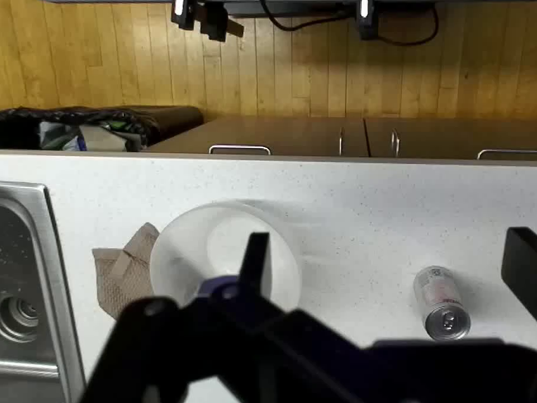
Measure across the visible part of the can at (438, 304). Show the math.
Physical span ≈ 5.2 cm
Edges: (421, 312), (459, 295)
Apparent span = √((459 - 421)² + (312 - 295)²) = 42 px
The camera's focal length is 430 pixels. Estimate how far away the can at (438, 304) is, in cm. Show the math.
Depth = focal length · physical span / apparent span = 430 · 5.2 / 42 = 53.2 cm
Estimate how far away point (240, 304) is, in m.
0.111
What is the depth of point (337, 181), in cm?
59.2
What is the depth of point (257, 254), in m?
0.139
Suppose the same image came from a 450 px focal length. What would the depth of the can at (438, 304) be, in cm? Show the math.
Depth = focal length · physical span / apparent span = 450 · 5.2 / 42 = 55.7 cm
